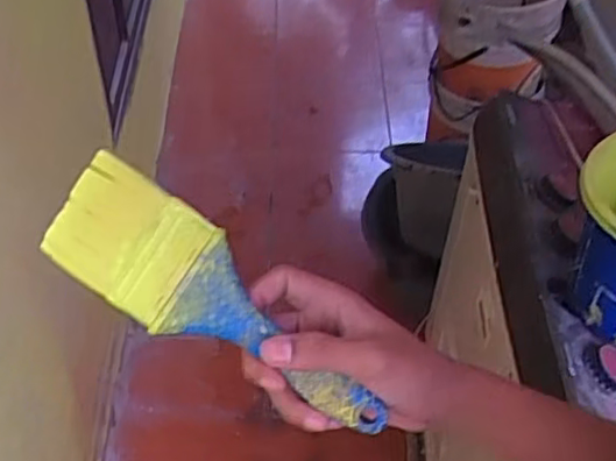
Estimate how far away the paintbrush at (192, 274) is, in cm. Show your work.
Edge pixels: (68, 194), (386, 425)
Actual span across the line of sight ≈ 22.7 cm
Span in the image = sqrt((386 - 68)^2 + (425 - 194)^2) = 393 px
Focal length ≈ 760 px
Depth = focal length * actual span / span in the image = 760 * 22.7 / 393 = 43.9 cm
